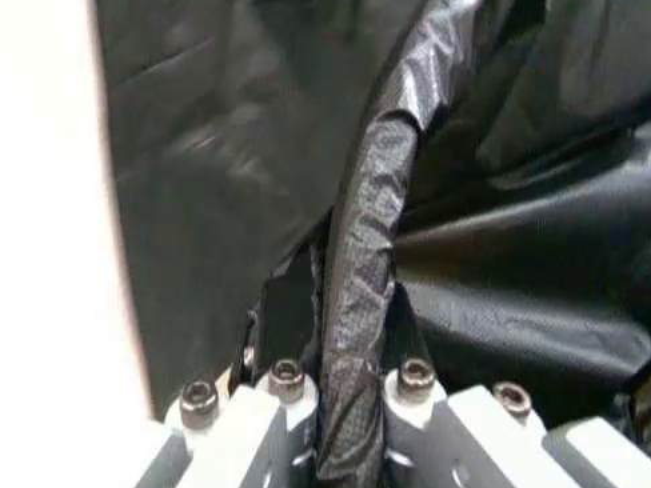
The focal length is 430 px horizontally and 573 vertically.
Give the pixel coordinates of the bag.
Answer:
(355,347)

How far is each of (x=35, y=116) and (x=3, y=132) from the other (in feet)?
0.052

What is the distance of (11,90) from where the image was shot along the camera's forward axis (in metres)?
0.200

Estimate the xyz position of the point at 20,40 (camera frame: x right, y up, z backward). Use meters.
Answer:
(-0.148, 0.074, -0.199)

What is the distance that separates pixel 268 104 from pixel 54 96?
12.6cm

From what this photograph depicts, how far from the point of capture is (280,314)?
0.374ft

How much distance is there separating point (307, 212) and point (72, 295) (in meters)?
0.157

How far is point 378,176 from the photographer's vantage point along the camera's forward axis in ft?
0.365

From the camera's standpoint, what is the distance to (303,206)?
311 mm

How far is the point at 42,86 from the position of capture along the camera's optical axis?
0.207 meters

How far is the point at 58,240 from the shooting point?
22.5cm

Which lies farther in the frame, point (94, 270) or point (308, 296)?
point (94, 270)

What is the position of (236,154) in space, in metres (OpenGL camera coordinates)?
(-0.058, 0.044, -0.279)

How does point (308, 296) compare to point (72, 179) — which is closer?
point (308, 296)

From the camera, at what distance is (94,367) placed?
9.94 inches

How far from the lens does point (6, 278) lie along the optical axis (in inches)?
8.40

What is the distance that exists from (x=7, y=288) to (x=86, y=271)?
39mm
